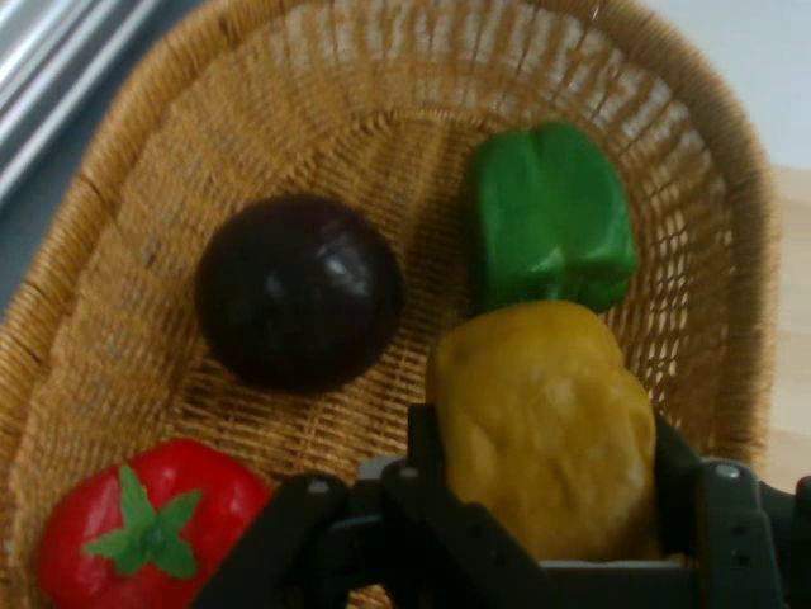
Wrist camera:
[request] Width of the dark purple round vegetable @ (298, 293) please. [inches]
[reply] approx. 3.0 in
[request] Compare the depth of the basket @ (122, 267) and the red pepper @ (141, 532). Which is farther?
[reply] the basket
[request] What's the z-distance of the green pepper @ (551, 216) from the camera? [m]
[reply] approx. 0.297 m
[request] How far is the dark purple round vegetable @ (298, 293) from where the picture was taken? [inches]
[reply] approx. 10.6 in
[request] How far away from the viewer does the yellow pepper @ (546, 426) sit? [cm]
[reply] approx. 15.6 cm
